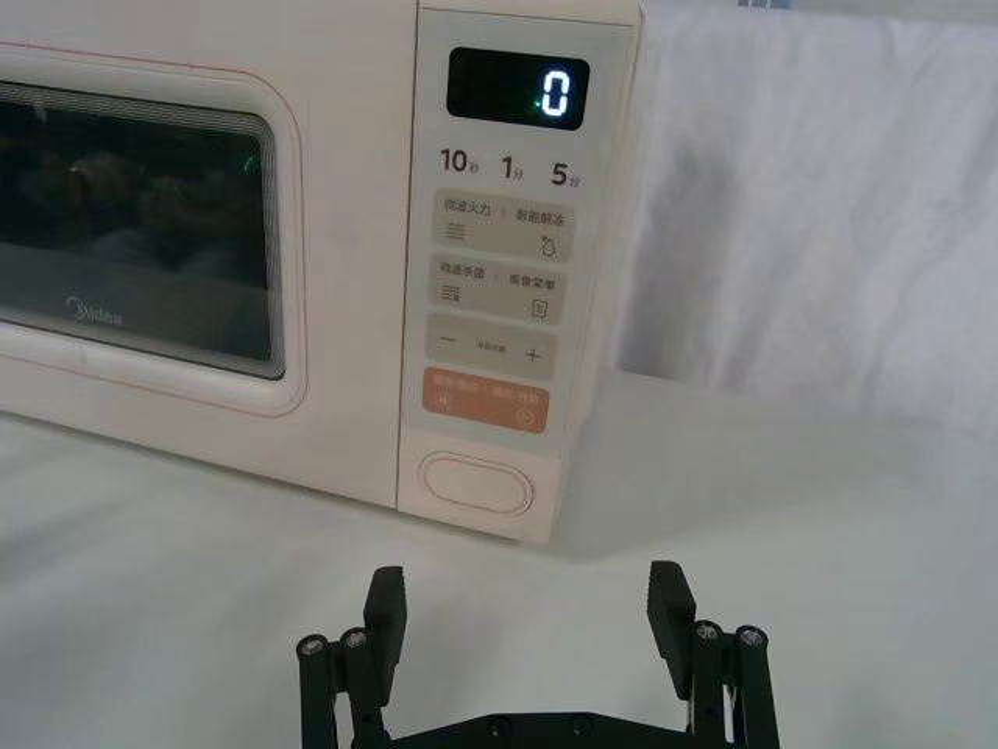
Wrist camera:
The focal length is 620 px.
Where along the depth axis is the oval cream button @ 479,482, counting from the camera? Measure in cm. A rough figure will do. Leave out the unit.

30

Determine the length of the oval cream button @ 479,482. Measure in cm. A rough figure will do. Leave out the unit.

6

